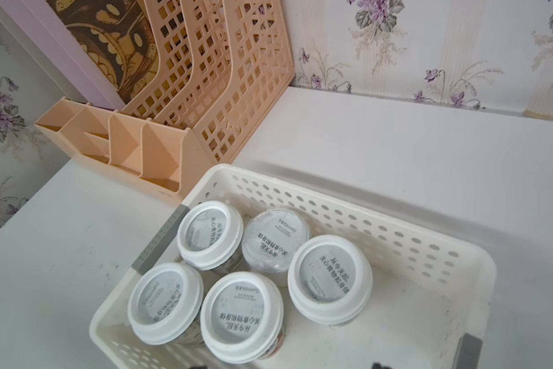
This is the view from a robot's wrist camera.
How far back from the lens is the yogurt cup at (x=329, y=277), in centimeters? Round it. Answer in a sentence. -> Looking through the camera, the yogurt cup at (x=329, y=277) is about 26 cm away.
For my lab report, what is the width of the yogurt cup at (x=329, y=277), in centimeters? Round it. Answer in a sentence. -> The yogurt cup at (x=329, y=277) measures 7 cm across.
